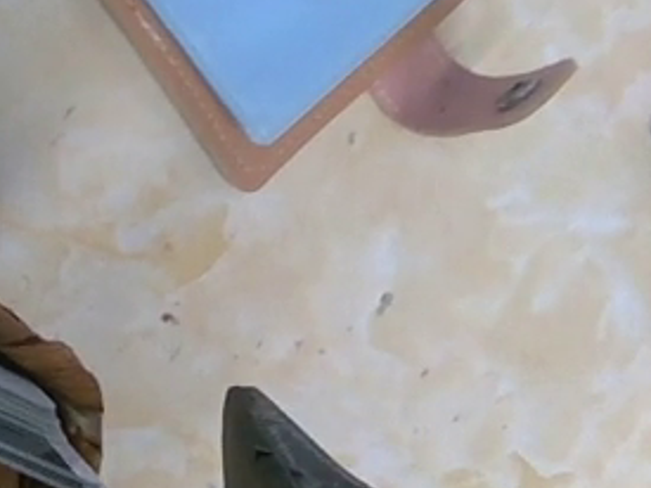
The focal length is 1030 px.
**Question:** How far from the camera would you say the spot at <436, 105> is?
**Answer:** 24.9 cm or so.

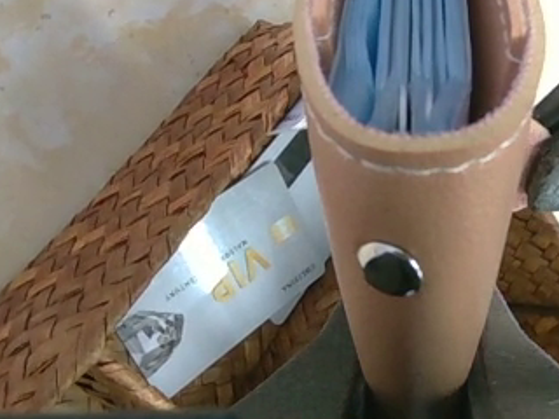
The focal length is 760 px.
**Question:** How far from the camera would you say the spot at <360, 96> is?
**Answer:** 7.3 cm or so.

